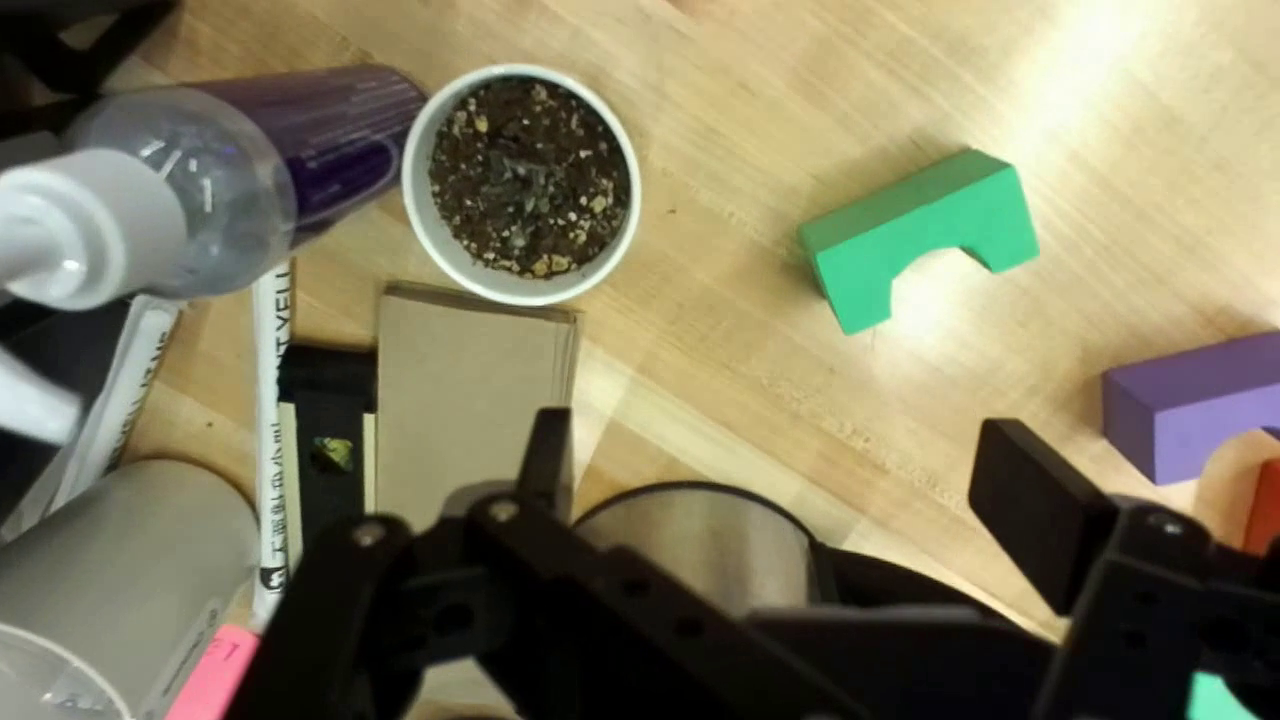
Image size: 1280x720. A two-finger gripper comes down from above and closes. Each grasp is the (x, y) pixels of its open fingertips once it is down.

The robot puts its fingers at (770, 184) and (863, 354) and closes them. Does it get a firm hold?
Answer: Yes

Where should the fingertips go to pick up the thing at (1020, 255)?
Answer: [[828, 320], [975, 133]]

